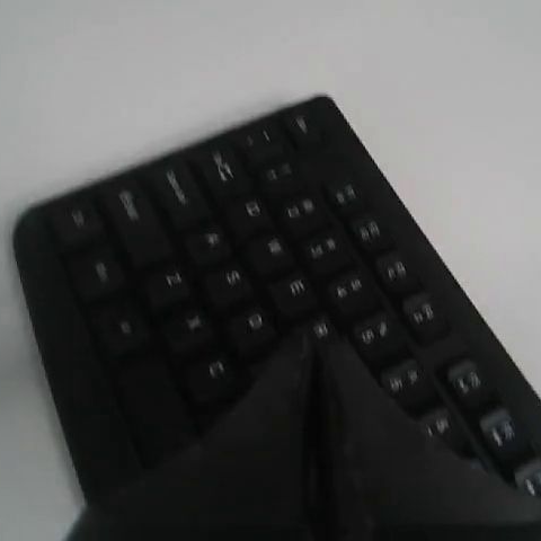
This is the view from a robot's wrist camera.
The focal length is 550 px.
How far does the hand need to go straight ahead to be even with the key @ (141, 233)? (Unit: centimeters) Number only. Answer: 9.5
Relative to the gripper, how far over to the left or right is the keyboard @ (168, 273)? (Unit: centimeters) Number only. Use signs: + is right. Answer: -5.1
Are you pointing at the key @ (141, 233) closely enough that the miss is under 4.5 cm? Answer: no
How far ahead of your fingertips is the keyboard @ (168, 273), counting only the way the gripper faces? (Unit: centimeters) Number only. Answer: 8.5
